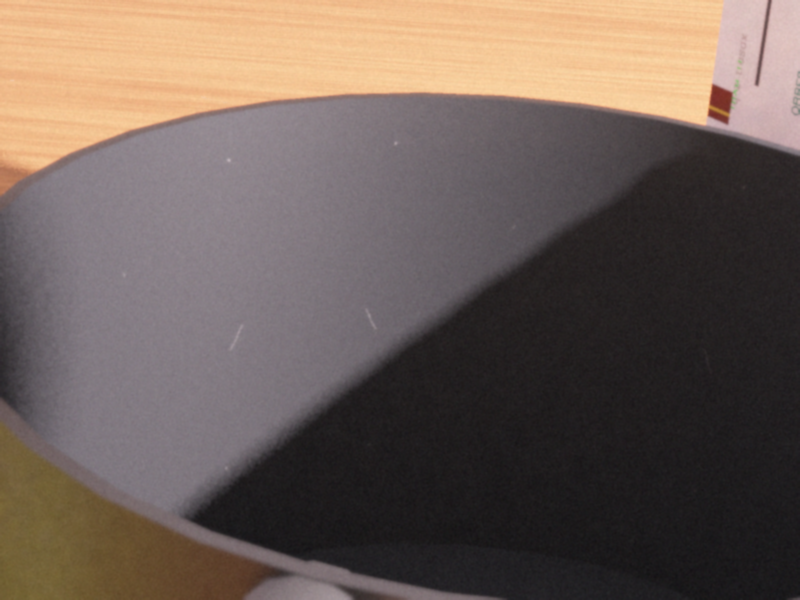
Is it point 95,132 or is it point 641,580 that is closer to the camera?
point 641,580

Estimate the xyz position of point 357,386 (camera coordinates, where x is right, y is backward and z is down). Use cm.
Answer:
(-1.0, -47.2, 2.0)

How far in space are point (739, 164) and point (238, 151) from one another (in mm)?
106

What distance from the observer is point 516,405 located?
1.567 ft

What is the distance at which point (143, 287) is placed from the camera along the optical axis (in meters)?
0.43

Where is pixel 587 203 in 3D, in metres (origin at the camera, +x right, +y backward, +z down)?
(0.041, -0.456, -0.021)

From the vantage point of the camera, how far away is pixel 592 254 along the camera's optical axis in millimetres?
460

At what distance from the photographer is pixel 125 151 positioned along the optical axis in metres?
0.41

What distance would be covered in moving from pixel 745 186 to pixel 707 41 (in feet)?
1.45

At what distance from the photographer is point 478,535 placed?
1.615 feet

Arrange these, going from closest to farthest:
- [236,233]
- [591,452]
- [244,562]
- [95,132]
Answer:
[244,562]
[236,233]
[591,452]
[95,132]

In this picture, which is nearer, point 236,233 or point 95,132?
point 236,233

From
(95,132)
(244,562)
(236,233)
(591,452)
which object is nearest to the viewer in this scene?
(244,562)

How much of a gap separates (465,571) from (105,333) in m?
0.11

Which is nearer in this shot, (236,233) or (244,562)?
(244,562)

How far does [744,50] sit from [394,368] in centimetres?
11.0

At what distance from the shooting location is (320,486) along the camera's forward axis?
0.48m

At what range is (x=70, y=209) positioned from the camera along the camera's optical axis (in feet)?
1.32

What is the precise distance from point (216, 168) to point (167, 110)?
32.5cm

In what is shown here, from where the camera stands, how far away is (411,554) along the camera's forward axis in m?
0.49

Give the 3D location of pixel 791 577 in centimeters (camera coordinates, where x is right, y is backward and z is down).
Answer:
(8.7, -46.0, 6.1)

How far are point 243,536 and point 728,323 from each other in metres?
0.12

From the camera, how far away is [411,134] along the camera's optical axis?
45.0cm
